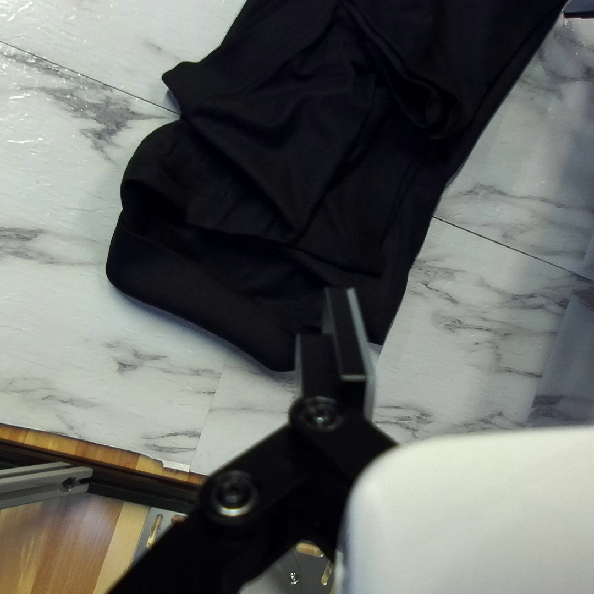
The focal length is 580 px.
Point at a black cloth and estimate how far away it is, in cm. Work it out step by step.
Position in the image: (339, 102)
Endpoints: (186, 62), (438, 197)
Span in the image = √((438 − 186)² + (197 − 62)²) = 286 px
Actual span ≈ 23.5 cm
Distance from the camera = focal length × actual span ÷ span in the image = 580 × 23.5 ÷ 286 = 47.7 cm
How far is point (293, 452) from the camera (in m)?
0.10
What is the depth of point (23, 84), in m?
0.42
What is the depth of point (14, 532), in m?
0.46
